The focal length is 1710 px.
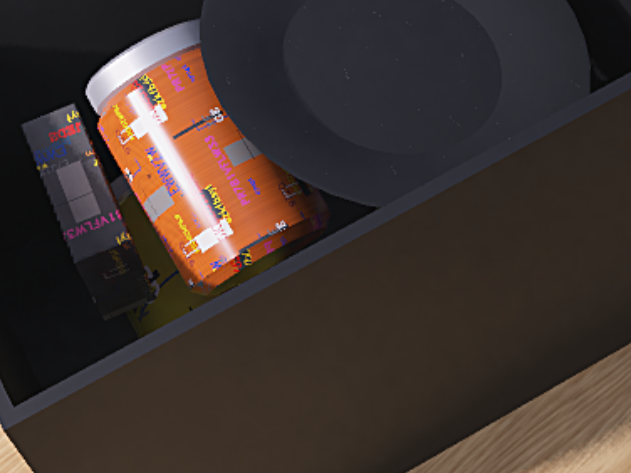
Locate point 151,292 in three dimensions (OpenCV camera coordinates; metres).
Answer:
(-0.084, 0.029, 0.885)

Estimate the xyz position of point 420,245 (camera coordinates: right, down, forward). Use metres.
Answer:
(0.046, 0.004, 0.748)

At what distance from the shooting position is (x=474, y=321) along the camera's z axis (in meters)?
0.819

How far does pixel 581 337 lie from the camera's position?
2.905 ft

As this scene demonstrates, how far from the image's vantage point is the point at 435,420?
0.873 m

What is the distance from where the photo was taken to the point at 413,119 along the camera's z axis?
84.3 centimetres

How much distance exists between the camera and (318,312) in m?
0.748

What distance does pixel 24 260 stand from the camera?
1015 mm

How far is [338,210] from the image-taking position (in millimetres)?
996

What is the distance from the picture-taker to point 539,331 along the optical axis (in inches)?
33.78

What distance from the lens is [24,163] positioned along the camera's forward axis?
973 mm
